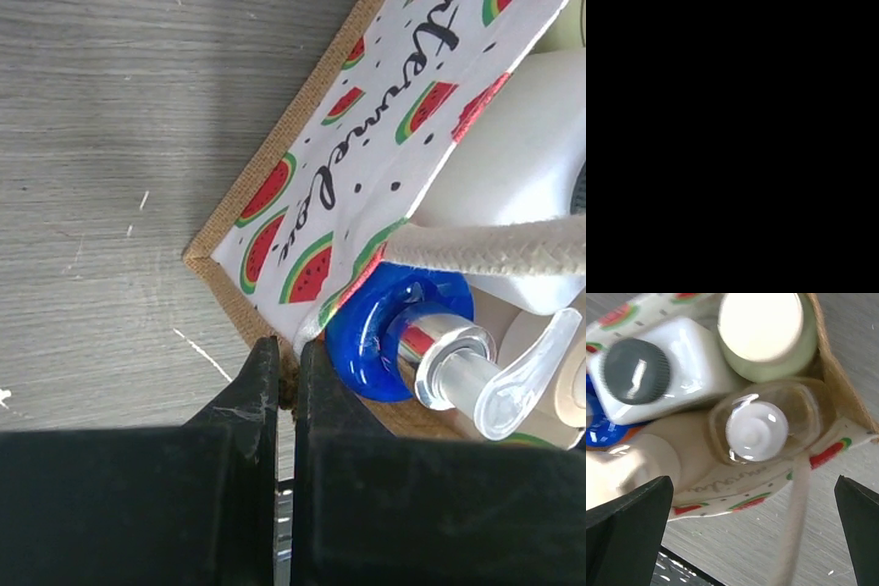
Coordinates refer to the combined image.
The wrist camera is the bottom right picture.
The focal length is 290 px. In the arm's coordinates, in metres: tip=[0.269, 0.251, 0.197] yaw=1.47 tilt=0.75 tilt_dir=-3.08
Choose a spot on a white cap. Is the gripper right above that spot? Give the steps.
White cap: pixel (757, 431)
Going straight down, the gripper lands at: (765, 463)
Error right in the picture ≈ 0.004 m
Error up in the picture ≈ 0.028 m
Picture right, in the arm's axes = (cos(yaw), sin(yaw)) = (cos(1.47), sin(1.47)) = (0.101, 0.995)
Picture up, in the arm's axes = (-sin(yaw), cos(yaw)) = (-0.995, 0.101)
Move = error right × picture right + error up × picture up = 0.004 × (0.101, 0.995) + 0.028 × (-0.995, 0.101) = (-0.027, 0.007) m
New position = tip + move = (0.269, 0.251) + (-0.027, 0.007) = (0.242, 0.258) m
Distance to move = √((-0.027)² + 0.007²) = 0.028 m
Lined up (within 0.02 m)? 0.028 ≥ 0.02, so no
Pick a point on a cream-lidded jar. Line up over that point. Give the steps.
Cream-lidded jar: pixel (761, 314)
Going straight down, the gripper lands at: (765, 463)
Error right in the picture ≈ 0.002 m
Error up in the picture ≈ 0.089 m
Picture right, in the arm's axes = (cos(yaw), sin(yaw)) = (cos(1.47), sin(1.47)) = (0.101, 0.995)
Picture up, in the arm's axes = (-sin(yaw), cos(yaw)) = (-0.995, 0.101)
Move = error right × picture right + error up × picture up = 0.002 × (0.101, 0.995) + 0.089 × (-0.995, 0.101) = (-0.088, 0.011) m
New position = tip + move = (0.269, 0.251) + (-0.088, 0.011) = (0.181, 0.262) m
Distance to move = √((-0.088)² + 0.011²) = 0.089 m
Lined up before moving (within 0.02 m)? 0.089 ≥ 0.02, so no
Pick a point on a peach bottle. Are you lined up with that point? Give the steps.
Peach bottle: pixel (594, 482)
Going straight down, the gripper lands at: (765, 463)
Error right in the picture ≈ -0.070 m
Error up in the picture ≈ 0.005 m (measured in the arm's xy plane; from this camera angle, the point appears below the landing spot)
Picture right, in the arm's axes = (cos(yaw), sin(yaw)) = (cos(1.47), sin(1.47)) = (0.101, 0.995)
Picture up, in the arm's axes = (-sin(yaw), cos(yaw)) = (-0.995, 0.101)
Move = error right × picture right + error up × picture up = -0.070 × (0.101, 0.995) + 0.005 × (-0.995, 0.101) = (-0.012, -0.069) m
New position = tip + move = (0.269, 0.251) + (-0.012, -0.069) = (0.257, 0.182) m
Distance to move = √((-0.012)² + (-0.069)²) = 0.070 m
Lined up (within 0.02 m)? 0.070 ≥ 0.02, so no
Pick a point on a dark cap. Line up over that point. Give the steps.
Dark cap: pixel (637, 371)
Going straight down, the gripper lands at: (765, 463)
Error right in the picture ≈ -0.060 m
Error up in the picture ≈ 0.058 m
Picture right, in the arm's axes = (cos(yaw), sin(yaw)) = (cos(1.47), sin(1.47)) = (0.101, 0.995)
Picture up, in the arm's axes = (-sin(yaw), cos(yaw)) = (-0.995, 0.101)
Move = error right × picture right + error up × picture up = -0.060 × (0.101, 0.995) + 0.058 × (-0.995, 0.101) = (-0.064, -0.054) m
New position = tip + move = (0.269, 0.251) + (-0.064, -0.054) = (0.205, 0.197) m
Distance to move = √((-0.064)² + (-0.054)²) = 0.084 m
Lined up before moving (within 0.02 m)? 0.084 ≥ 0.02, so no
